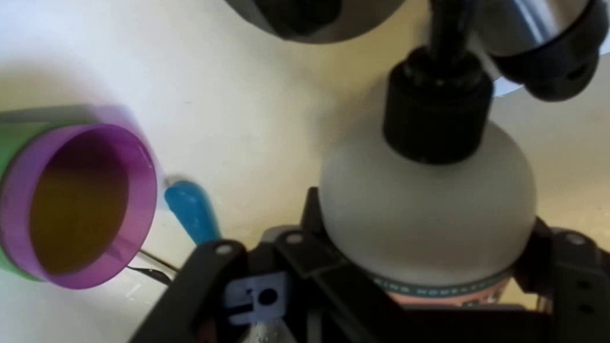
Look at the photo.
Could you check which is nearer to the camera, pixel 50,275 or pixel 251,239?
I'd say pixel 50,275.

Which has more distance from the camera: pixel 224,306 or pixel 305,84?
The more distant is pixel 305,84.

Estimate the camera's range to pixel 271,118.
Roughly 19.7 cm from the viewpoint.

